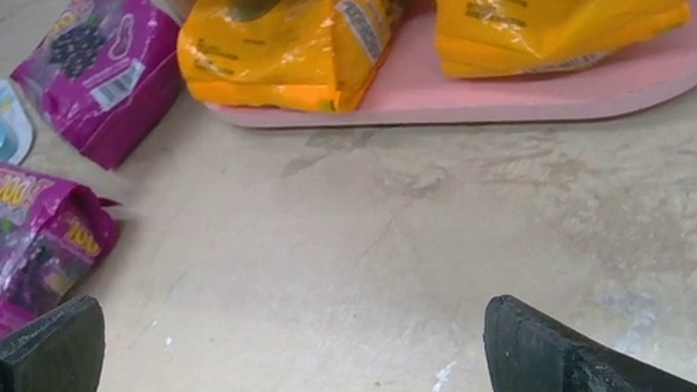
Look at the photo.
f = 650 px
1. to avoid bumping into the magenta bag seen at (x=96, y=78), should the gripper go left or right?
right
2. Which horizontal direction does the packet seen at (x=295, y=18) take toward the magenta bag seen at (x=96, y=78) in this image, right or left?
left
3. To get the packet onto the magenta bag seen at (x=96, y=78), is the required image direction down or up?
down
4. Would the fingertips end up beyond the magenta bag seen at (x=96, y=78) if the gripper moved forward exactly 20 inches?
yes
